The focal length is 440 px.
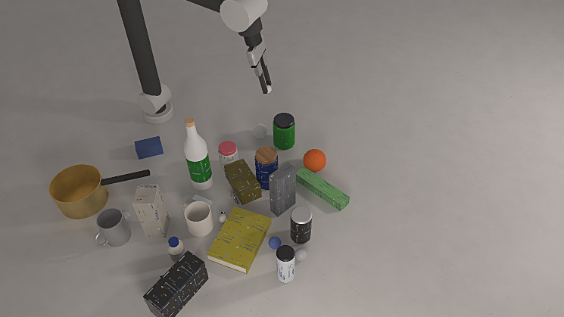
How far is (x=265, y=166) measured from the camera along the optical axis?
1.451 metres

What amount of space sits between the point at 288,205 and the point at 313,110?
522mm

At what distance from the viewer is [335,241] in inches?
55.24

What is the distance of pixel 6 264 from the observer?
4.447 feet

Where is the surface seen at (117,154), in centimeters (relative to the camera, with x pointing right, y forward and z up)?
(-63.4, 167.2, 1.4)

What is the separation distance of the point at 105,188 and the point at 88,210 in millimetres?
94

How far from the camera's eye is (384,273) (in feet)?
4.354

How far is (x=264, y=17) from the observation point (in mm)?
2362

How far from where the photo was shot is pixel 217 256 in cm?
133.3

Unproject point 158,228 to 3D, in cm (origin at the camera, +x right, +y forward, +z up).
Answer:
(-39.1, 138.1, -22.3)

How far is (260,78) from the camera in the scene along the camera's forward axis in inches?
53.34

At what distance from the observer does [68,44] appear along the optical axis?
7.226ft

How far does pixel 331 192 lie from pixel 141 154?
0.727 metres

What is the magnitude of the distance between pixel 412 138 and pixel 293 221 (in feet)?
2.211

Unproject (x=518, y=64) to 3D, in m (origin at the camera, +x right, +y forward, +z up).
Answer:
(1.095, 2.039, 0.435)

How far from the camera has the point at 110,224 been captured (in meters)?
1.422

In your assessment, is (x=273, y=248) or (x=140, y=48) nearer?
(x=273, y=248)

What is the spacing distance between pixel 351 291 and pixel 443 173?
23.30 inches

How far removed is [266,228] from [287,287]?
0.649 feet
